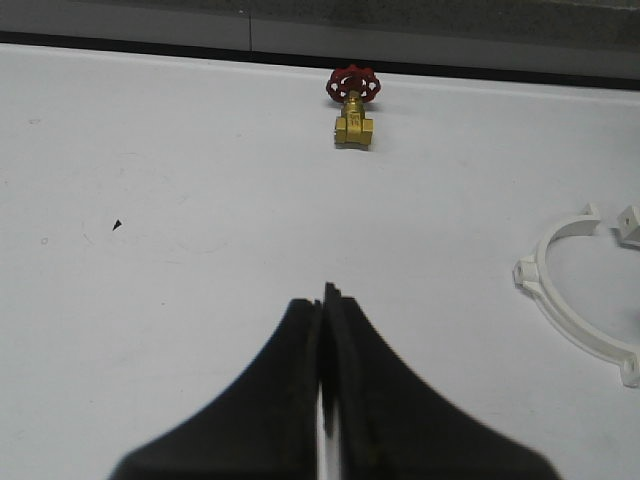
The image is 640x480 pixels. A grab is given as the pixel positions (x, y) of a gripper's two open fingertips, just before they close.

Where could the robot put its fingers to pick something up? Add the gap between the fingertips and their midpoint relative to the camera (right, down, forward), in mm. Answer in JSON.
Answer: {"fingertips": [[321, 106], [396, 92]], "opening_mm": 80, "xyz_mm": [38, -115, 475]}

